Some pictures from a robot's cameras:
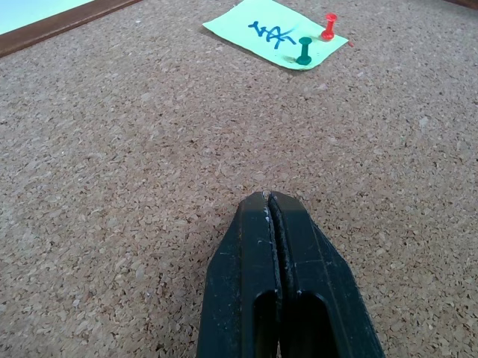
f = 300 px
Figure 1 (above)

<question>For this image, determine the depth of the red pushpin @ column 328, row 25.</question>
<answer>0.170 m</answer>
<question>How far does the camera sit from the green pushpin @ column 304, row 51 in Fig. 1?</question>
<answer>0.162 m</answer>
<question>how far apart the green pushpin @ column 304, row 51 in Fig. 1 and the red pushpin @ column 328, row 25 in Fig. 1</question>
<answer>0.026 m</answer>
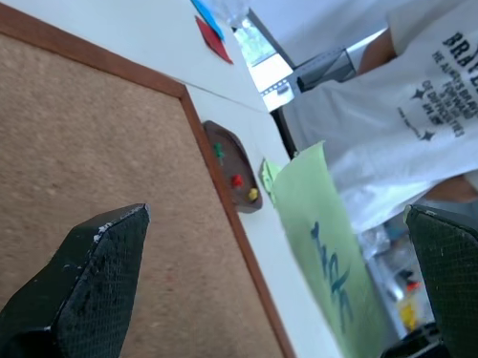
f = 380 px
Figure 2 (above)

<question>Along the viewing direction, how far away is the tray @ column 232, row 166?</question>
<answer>0.372 m</answer>
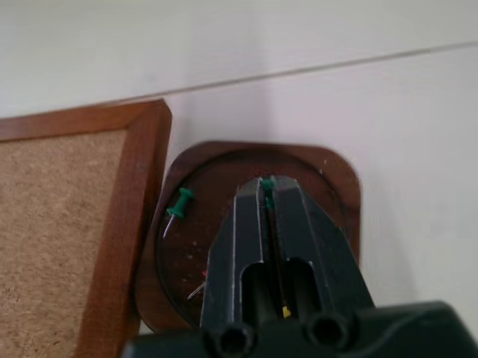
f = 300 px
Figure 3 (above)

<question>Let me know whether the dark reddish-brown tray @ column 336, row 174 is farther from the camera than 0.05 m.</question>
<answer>yes</answer>
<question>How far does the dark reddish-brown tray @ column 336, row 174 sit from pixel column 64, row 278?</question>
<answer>0.119 m</answer>
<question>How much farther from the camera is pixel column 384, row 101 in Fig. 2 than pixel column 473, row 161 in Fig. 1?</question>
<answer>0.736 m</answer>
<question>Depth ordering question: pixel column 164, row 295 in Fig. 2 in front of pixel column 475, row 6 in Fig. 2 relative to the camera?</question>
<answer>yes</answer>
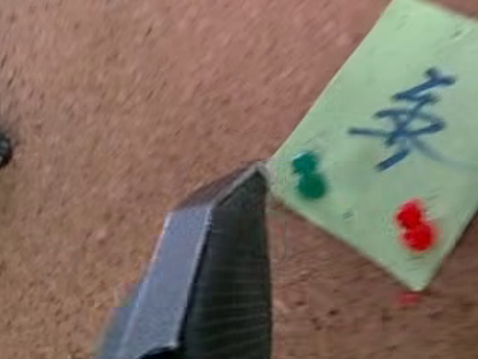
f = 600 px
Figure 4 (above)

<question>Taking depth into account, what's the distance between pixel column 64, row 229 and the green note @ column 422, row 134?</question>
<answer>0.099 m</answer>
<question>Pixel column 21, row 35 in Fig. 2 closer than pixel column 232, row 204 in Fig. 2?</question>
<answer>yes</answer>
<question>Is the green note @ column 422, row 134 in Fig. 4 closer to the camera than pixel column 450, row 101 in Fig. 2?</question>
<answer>yes</answer>
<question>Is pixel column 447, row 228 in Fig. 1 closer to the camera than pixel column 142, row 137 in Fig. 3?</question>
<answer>yes</answer>
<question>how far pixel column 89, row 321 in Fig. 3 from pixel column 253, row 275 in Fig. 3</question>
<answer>0.080 m</answer>
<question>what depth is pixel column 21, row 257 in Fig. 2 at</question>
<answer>0.136 m</answer>
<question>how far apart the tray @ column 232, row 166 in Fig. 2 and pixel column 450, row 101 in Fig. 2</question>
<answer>0.670 m</answer>
